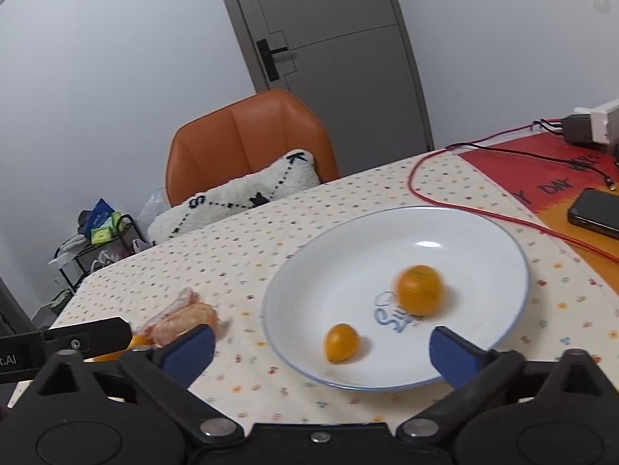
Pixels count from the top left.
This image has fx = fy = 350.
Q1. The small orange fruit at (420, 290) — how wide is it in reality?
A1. 3.5 centimetres.

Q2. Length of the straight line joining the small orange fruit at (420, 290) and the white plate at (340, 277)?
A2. 9.5 centimetres.

